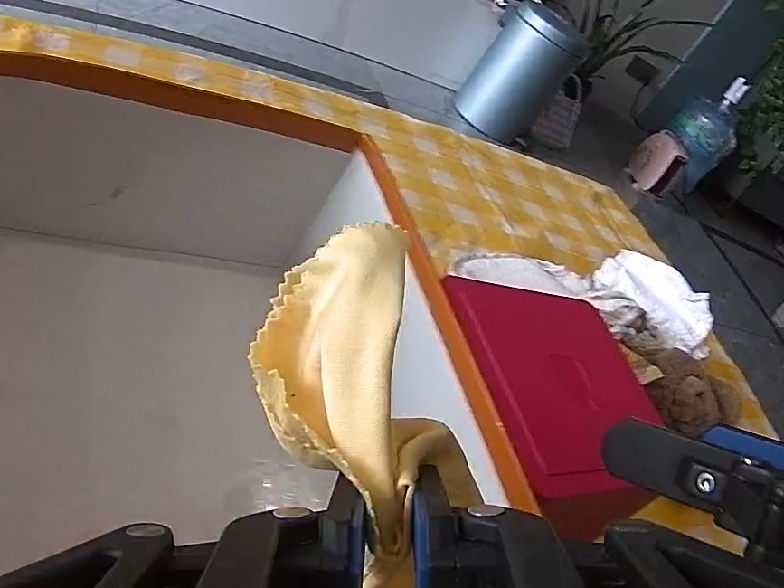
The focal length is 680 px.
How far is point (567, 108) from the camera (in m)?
2.059
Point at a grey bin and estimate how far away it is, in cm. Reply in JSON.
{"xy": [537, 50], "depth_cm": 175.8}
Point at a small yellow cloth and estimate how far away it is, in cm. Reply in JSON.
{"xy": [331, 402], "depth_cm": 12.5}
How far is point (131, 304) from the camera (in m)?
0.351
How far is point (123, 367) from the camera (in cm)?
32.4
